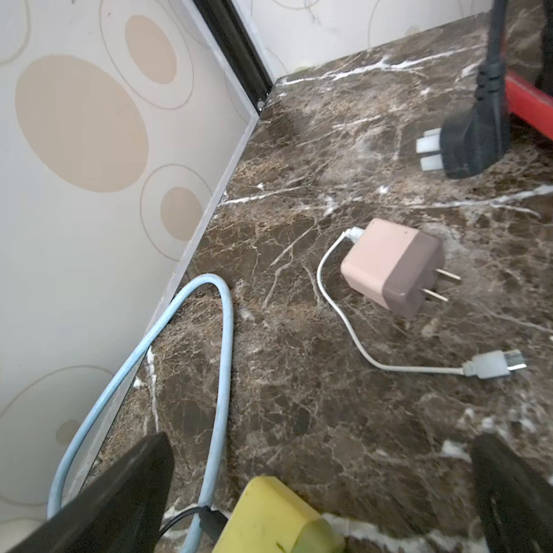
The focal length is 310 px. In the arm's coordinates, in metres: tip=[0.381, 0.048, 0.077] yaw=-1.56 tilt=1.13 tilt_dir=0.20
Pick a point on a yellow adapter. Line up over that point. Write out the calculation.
Yellow adapter: at (277, 520)
Going straight down, the gripper lands at: (373, 473)
Error right in the picture ≈ -0.036 m
Error up in the picture ≈ -0.017 m
Picture right, in the arm's axes = (cos(yaw), sin(yaw)) = (cos(-1.56), sin(-1.56)) = (0.011, -1.000)
Picture up, in the arm's axes = (-sin(yaw), cos(yaw)) = (1.000, 0.011)
Move = error right × picture right + error up × picture up = -0.036 × (0.011, -1.000) + (-0.017) × (1.000, 0.011) = (-0.017, 0.036) m
Goal = tip + move = (0.381, 0.048) + (-0.017, 0.036) = (0.364, 0.084) m
Distance to move = √((-0.017)² + 0.036²) = 0.040 m
Lined up before moving (within 0.02 m)? 0.040 ≥ 0.02, so no
